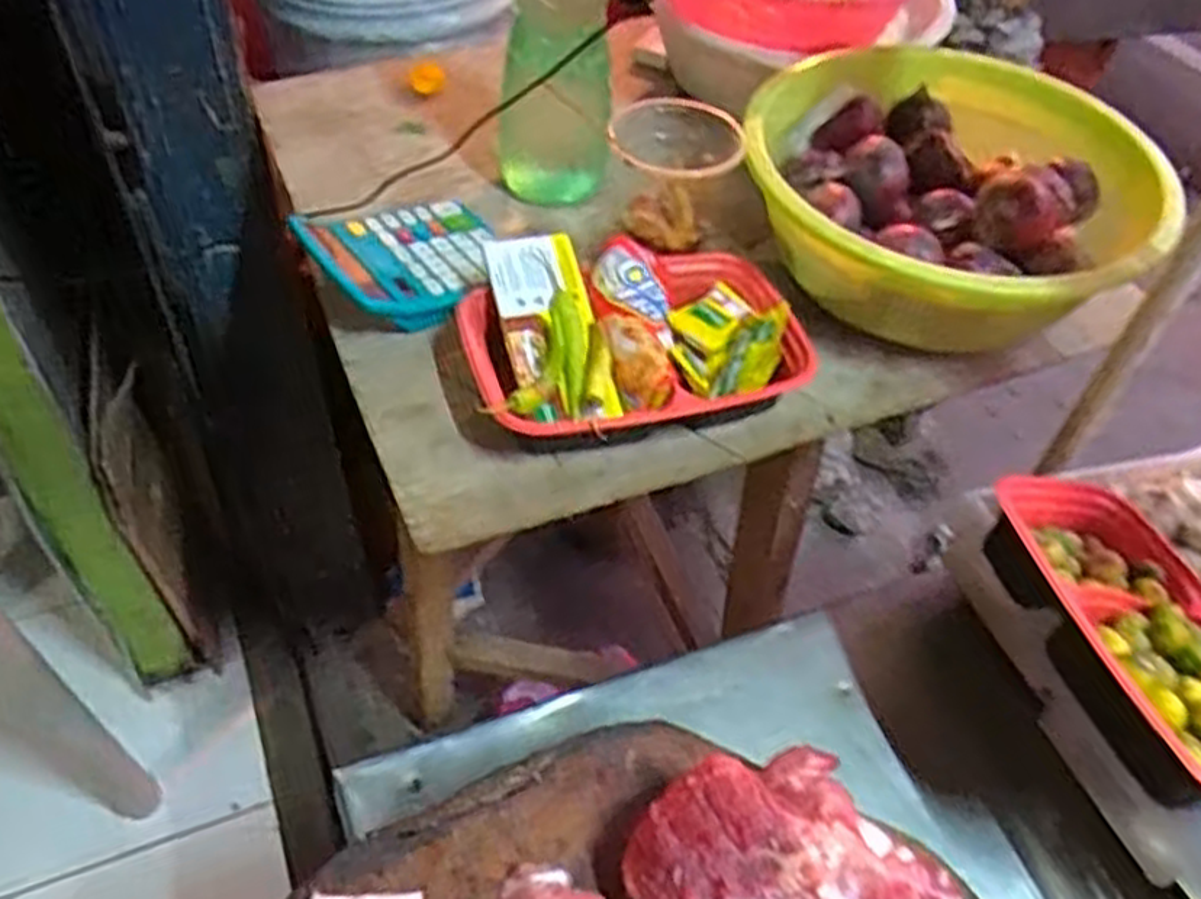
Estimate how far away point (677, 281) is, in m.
0.612
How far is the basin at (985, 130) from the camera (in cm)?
72.7
